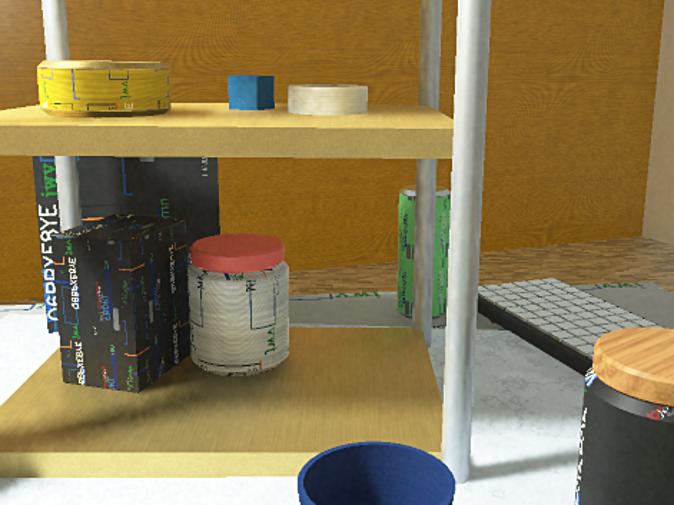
I'd like the distance from the camera to the block @ x=251, y=92. I need it in cm. Answer: 57.0
What's the z-distance of the box @ x=122, y=301 from the camera? I need it in cm. Answer: 55.7
Depth of the jar @ x=238, y=304 from the viewer? I need it in cm. Answer: 58.1
Give the 3D distance separating the block @ x=251, y=92 and the box @ x=122, y=301. I need it in cm. Answer: 18.0
So which is further, the surface at x=501, y=371 or the surface at x=156, y=464? Answer: surface at x=501, y=371
Find the depth of the surface at x=86, y=356. I need it in cm. Answer: 57.8
Find the depth of the surface at x=225, y=262. I need it in cm. Answer: 57.7
Which of the surface at x=484, y=312 and the surface at x=268, y=296 is the camera farther from? Answer: surface at x=484, y=312
